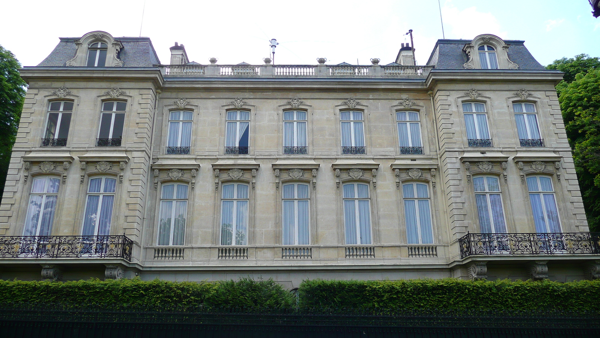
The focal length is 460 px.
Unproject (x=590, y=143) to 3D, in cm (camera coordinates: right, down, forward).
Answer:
(1376, -120, 2198)

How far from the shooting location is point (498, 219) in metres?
18.1

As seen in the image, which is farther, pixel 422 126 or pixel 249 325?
pixel 422 126

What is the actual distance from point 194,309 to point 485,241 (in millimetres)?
10420

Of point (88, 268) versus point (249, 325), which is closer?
point (249, 325)

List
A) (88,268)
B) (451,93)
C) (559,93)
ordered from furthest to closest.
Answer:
(559,93)
(451,93)
(88,268)

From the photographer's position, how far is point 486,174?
18609 mm

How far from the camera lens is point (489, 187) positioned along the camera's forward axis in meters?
18.5

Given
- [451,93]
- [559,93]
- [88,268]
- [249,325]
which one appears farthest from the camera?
[559,93]

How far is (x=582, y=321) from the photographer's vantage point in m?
12.8

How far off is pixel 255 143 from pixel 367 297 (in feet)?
26.8

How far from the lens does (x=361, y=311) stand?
13.3m

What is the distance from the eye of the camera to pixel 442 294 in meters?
14.4

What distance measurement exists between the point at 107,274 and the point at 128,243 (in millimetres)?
1262

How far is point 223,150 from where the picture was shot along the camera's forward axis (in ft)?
63.5

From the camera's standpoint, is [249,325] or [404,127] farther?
[404,127]

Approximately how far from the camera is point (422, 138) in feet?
65.0

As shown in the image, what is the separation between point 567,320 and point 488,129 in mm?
8854

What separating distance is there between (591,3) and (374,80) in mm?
14158

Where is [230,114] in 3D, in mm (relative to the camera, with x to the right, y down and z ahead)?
(-3010, -2358, 20172)

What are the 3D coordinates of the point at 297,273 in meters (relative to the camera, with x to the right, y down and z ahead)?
(-0.08, 3.91, 17.28)

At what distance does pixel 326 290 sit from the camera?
47.4ft

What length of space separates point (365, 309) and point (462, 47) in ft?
45.4
